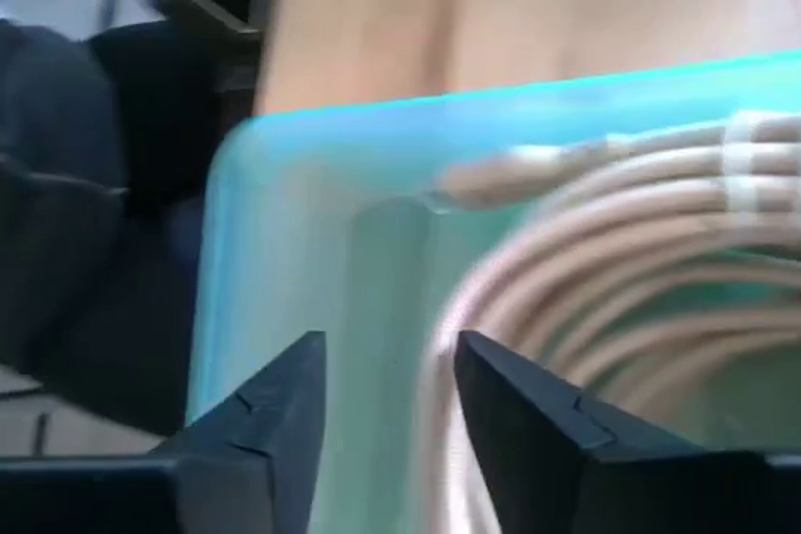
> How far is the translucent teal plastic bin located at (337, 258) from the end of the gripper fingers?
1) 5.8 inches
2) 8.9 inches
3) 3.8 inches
3
